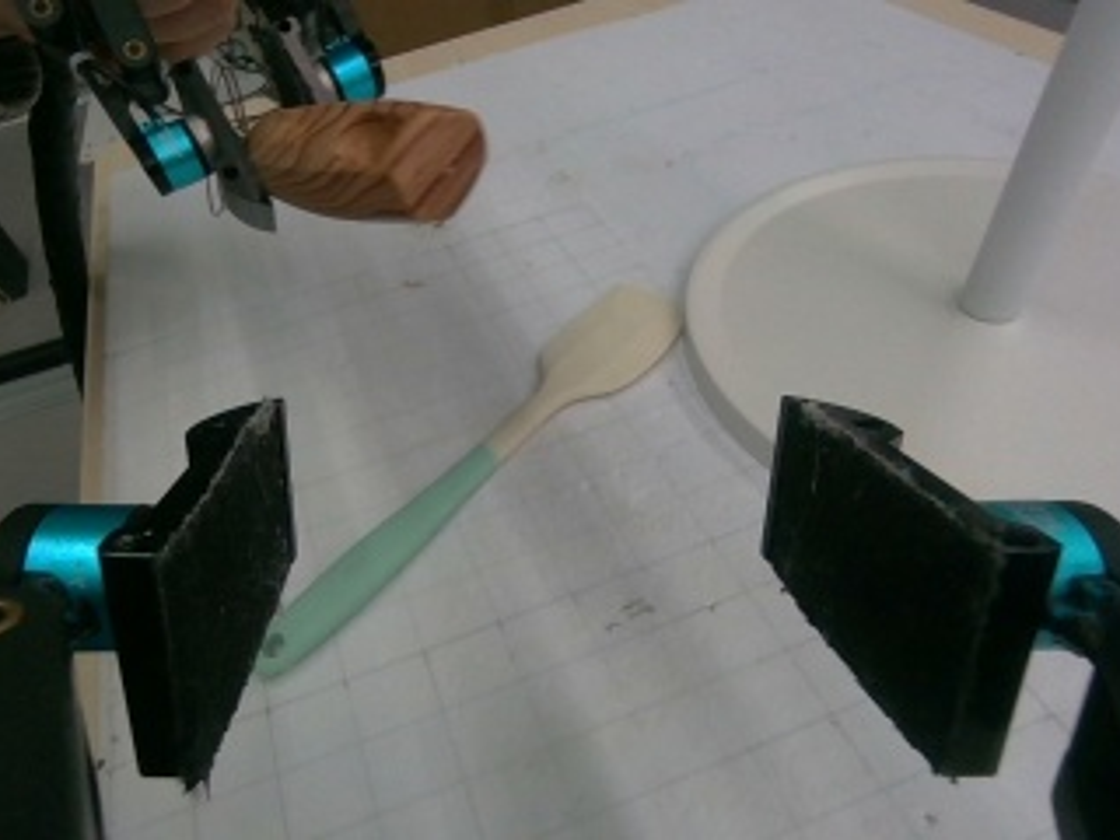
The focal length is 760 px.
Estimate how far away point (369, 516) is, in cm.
26.2
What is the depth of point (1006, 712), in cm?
7.0
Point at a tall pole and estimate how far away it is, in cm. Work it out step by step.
Position in the image: (1058, 145)
Opposite edges: (1027, 137), (1087, 167)
Apparent span = √((1087 − 1027)² + (167 − 137)²) = 67 px
Actual span ≈ 1.8 cm
Depth = focal length × actual span ÷ apparent span = 760 × 1.8 ÷ 67 = 20.4 cm
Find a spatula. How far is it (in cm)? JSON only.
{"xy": [463, 477], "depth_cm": 26.0}
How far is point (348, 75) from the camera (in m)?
0.20
